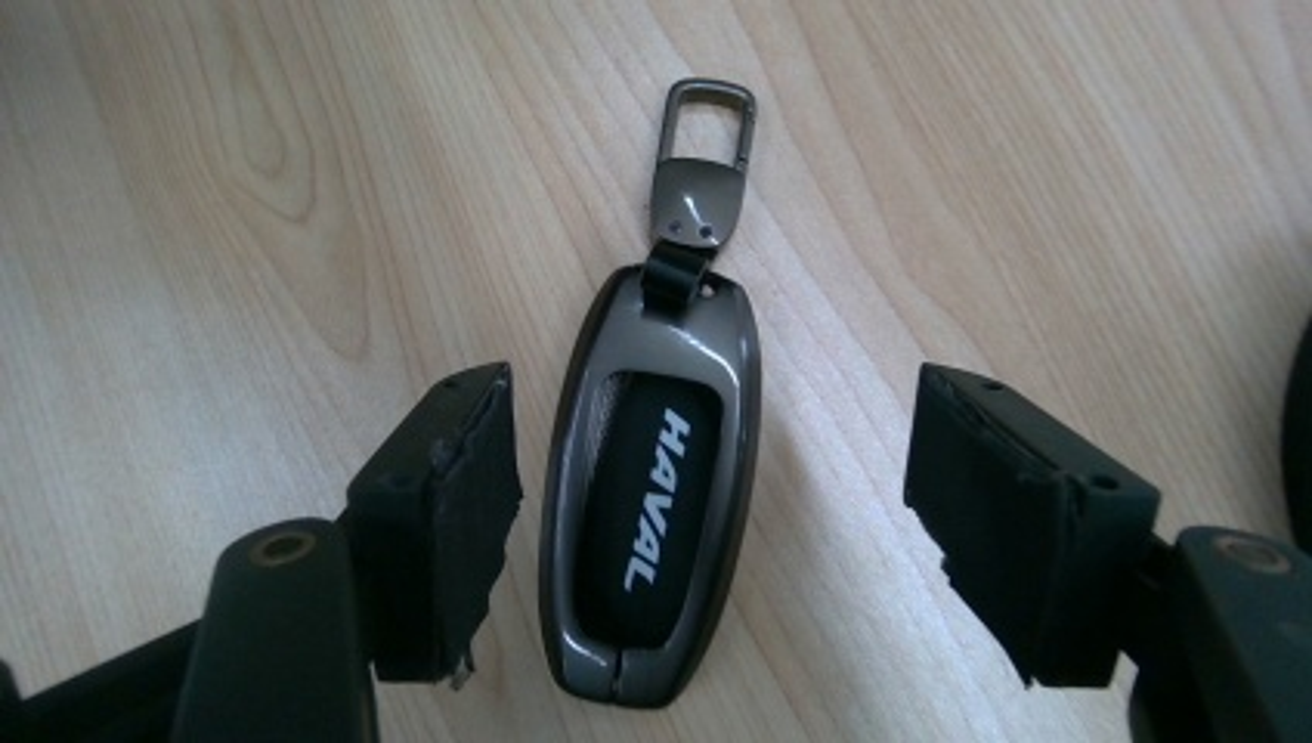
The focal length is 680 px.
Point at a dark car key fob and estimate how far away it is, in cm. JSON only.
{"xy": [657, 416], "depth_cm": 13.5}
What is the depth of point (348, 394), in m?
0.153
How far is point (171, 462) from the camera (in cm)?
15.1
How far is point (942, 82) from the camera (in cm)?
16.1
